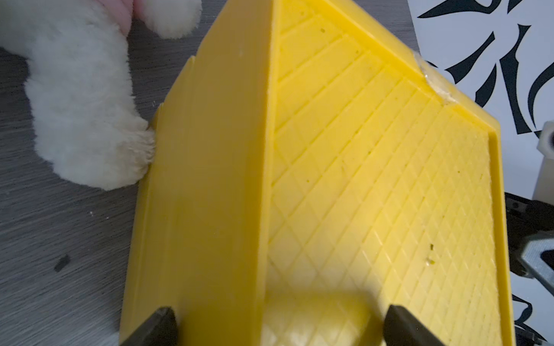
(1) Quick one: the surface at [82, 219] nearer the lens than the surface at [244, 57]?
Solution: no
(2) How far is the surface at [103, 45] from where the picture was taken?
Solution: about 0.179 meters
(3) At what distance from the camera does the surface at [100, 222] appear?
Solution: about 0.226 meters
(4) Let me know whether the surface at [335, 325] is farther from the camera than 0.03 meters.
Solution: yes
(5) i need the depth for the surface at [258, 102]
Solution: about 0.081 meters
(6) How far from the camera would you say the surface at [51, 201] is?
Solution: about 0.208 meters
